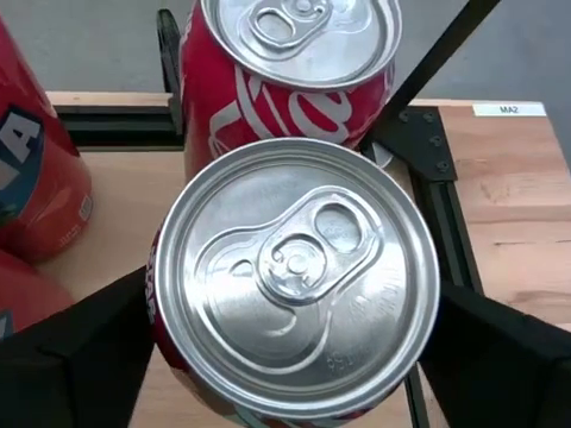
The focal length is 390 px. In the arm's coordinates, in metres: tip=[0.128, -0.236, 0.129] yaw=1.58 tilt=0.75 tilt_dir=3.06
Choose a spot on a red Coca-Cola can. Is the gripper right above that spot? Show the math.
Red Coca-Cola can: at (295, 274)
Going straight down, the gripper lands at: (284, 282)
Error right in the picture ≈ -0.004 m
Error up in the picture ≈ -0.007 m (measured parallel to the ground, though from here the point appears above the landing spot)
Picture right, in the arm's axes = (cos(yaw), sin(yaw)) = (cos(1.58), sin(1.58)) = (-0.009, 1.000)
Picture up, in the arm's axes = (-sin(yaw), cos(yaw)) = (-1.000, -0.009)
Move = error right × picture right + error up × picture up = -0.004 × (-0.009, 1.000) + (-0.007) × (-1.000, -0.009) = (0.007, -0.004) m
Goal = tip + move = (0.128, -0.236) + (0.007, -0.004) = (0.135, -0.240) m
Distance to move = √(0.007² + (-0.004)²) = 0.008 m
Lined up (within 0.02 m)? 0.008 < 0.02, so yes
